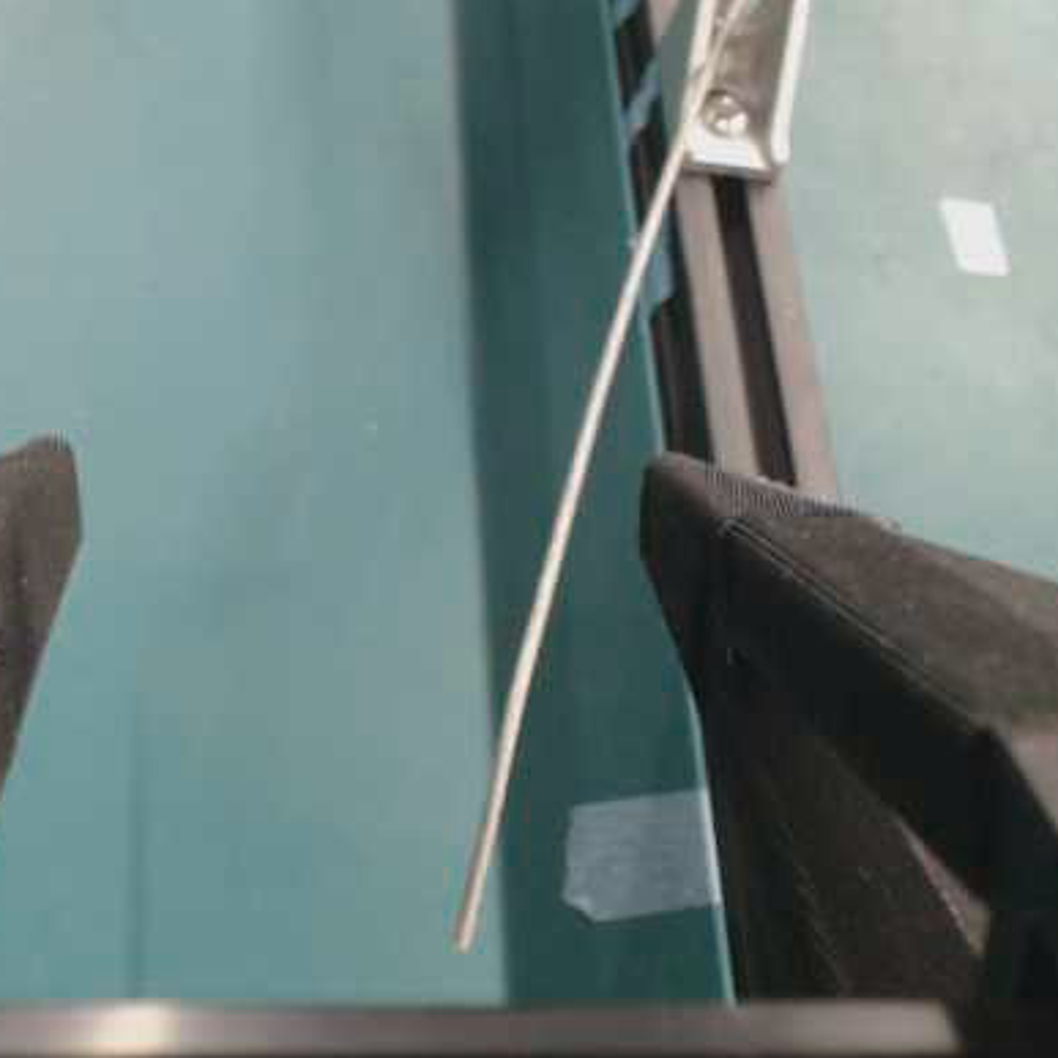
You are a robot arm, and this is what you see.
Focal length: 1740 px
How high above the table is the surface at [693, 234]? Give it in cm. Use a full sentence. Relative to the table, the height of the surface at [693, 234] is 3.5 cm.
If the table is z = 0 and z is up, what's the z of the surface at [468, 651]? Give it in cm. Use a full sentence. Relative to the table, the height of the surface at [468, 651] is 0.0 cm.
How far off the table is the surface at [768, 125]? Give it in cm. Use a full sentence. Measured up from the table, the surface at [768, 125] is at 4.1 cm.
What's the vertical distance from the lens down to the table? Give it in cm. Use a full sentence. The camera is 24.7 cm above the table.
